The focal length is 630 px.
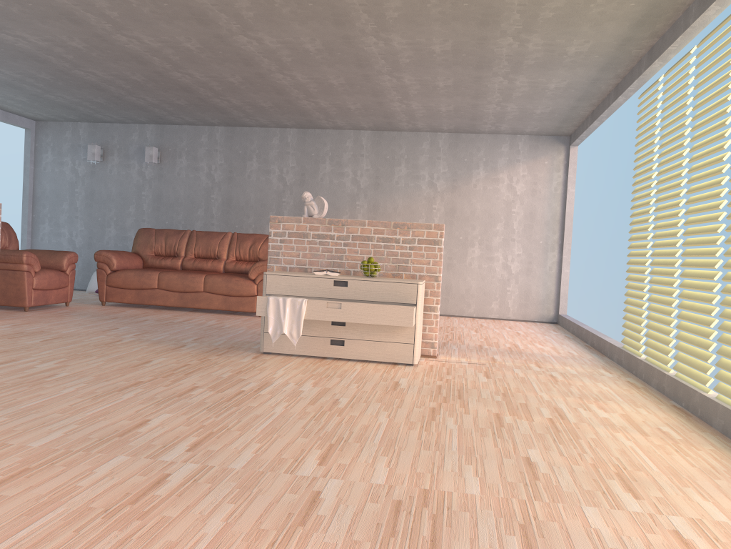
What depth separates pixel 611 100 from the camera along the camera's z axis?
237 inches

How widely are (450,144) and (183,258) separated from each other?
3814 millimetres

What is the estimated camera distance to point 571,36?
467cm

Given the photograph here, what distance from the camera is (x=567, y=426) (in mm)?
3124

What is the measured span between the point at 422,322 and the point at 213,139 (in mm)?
5311

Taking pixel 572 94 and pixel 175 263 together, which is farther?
pixel 175 263

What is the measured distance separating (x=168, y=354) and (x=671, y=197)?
142 inches

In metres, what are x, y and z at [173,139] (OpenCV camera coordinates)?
(-2.75, -1.93, 9.09)

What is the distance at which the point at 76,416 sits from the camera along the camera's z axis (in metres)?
2.82

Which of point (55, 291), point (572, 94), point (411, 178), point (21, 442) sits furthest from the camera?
point (411, 178)

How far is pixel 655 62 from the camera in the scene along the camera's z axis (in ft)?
15.5

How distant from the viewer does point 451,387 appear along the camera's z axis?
3893 mm

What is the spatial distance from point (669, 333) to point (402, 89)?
143 inches

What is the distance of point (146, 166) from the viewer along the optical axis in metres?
9.16

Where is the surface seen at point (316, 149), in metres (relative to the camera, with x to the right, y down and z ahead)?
(-0.68, -1.74, 8.80)

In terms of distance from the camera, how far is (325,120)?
26.8 feet

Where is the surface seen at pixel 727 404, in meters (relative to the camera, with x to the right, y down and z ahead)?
(1.82, 0.65, 3.18)

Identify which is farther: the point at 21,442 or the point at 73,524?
the point at 21,442

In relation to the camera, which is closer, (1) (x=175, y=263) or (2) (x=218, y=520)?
(2) (x=218, y=520)

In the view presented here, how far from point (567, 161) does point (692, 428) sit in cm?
567

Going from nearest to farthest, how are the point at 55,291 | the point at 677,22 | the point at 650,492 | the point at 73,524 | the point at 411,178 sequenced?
the point at 73,524 → the point at 650,492 → the point at 677,22 → the point at 55,291 → the point at 411,178

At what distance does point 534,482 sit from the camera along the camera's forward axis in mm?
2299

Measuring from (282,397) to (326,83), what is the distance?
3937mm
